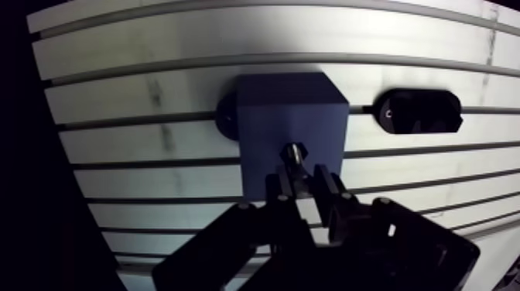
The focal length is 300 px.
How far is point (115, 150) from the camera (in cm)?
28.4
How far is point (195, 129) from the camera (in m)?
0.274
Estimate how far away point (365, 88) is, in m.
0.255
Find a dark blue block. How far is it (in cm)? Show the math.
Position in the image: (290, 116)
Endpoints: (239, 138), (344, 134)
Span in pixels = √((344 - 239)² + (138 - 134)²) = 105 px
True span ≈ 7.2 cm
Depth = focal length × true span / span in pixels = 300 × 7.2 / 105 = 20.6 cm
